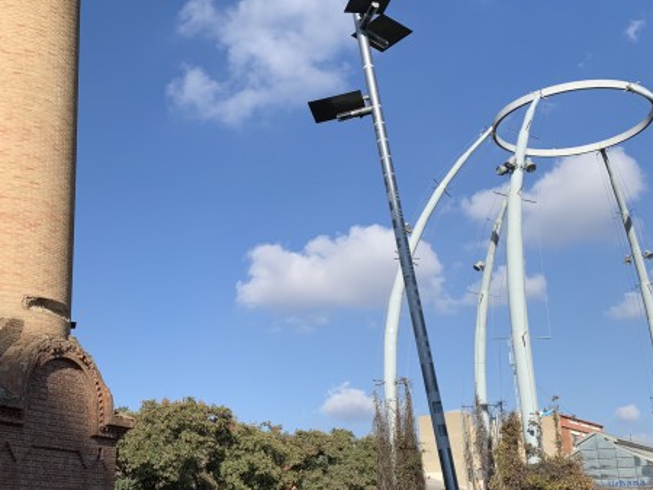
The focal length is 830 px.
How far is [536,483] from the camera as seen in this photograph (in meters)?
20.2

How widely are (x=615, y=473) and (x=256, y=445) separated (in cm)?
3935

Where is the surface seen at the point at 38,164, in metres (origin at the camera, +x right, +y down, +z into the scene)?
(-5.78, -1.62, 16.26)

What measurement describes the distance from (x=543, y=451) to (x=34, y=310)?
45.6ft

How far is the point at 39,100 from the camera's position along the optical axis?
16687 millimetres

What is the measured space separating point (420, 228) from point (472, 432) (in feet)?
27.2

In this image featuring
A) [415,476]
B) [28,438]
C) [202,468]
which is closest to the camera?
[28,438]

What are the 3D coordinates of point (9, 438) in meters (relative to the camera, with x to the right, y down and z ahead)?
(-5.45, 3.33, 13.87)

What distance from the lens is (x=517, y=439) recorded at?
22.8 m

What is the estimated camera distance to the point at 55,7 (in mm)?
17535

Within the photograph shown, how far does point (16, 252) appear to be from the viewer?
611 inches

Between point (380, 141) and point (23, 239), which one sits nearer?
point (380, 141)

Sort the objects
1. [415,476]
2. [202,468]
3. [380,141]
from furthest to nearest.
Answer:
[202,468] > [415,476] > [380,141]

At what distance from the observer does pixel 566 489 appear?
1998cm

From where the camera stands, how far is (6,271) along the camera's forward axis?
15321 millimetres

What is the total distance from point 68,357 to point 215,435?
21269 millimetres

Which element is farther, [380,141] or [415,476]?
[415,476]

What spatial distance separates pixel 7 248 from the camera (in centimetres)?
1545

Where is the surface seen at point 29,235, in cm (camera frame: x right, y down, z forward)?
(-579, -18, 1580)

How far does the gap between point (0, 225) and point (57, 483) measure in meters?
4.97

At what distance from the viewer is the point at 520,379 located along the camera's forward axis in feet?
88.3

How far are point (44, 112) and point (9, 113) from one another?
730 millimetres

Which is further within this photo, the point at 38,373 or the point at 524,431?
the point at 524,431
